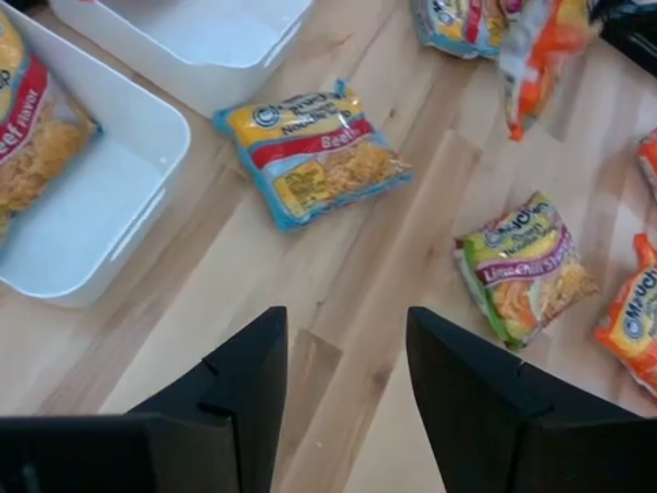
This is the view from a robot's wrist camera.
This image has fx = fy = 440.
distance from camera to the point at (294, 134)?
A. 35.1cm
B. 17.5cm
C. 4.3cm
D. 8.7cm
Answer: A
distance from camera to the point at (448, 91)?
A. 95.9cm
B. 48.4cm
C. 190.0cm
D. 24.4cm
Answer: B
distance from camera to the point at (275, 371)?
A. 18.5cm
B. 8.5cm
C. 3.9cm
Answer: B
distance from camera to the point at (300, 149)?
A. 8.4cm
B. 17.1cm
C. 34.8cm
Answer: C
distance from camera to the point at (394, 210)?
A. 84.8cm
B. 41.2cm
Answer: B
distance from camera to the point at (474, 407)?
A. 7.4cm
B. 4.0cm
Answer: A
